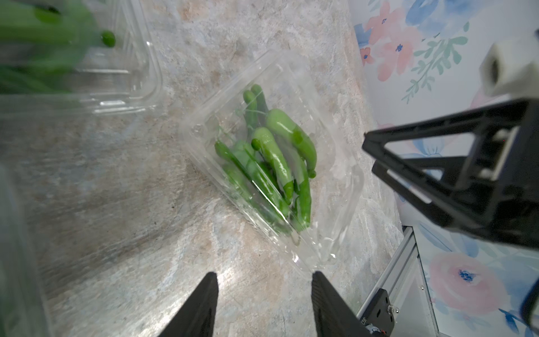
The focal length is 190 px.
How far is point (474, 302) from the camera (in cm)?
41.6
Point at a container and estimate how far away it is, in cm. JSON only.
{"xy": [341, 166], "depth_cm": 31.4}
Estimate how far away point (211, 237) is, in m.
0.176
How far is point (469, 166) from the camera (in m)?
0.112
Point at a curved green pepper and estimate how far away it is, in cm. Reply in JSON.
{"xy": [279, 123], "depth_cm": 18.6}
